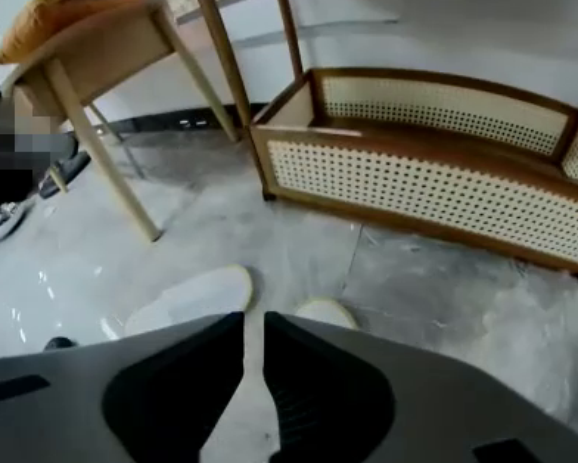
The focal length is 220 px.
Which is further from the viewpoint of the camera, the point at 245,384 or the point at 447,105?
the point at 447,105

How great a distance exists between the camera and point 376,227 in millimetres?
408

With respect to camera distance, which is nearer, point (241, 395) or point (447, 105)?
point (241, 395)

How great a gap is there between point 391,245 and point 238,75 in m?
0.37

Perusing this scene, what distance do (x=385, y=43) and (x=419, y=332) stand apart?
1.771ft

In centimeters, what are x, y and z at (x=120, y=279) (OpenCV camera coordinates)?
(-38.1, 12.0, 42.3)

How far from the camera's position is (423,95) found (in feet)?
1.32

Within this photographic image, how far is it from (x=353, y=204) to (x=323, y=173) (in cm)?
7.2

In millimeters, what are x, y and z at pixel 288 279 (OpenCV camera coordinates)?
(0, 81, 378)

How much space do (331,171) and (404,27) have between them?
0.36 meters

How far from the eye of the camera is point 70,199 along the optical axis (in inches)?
27.56

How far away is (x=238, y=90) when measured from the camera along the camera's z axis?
299 mm

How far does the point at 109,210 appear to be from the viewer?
0.59 metres

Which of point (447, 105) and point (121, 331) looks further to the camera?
point (447, 105)

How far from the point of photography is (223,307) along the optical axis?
36.3 cm

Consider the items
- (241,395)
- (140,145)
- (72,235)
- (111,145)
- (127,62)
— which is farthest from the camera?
(111,145)

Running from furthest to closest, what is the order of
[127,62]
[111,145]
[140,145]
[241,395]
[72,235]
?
[111,145], [140,145], [72,235], [127,62], [241,395]

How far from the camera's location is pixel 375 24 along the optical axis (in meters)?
0.34

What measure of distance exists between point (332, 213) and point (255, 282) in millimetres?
191

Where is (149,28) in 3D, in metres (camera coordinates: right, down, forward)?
(-0.310, -0.473, 0.332)

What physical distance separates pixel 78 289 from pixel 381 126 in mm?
864

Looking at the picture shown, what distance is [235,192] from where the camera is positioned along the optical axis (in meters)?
0.53

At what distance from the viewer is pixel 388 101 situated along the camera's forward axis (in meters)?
0.45
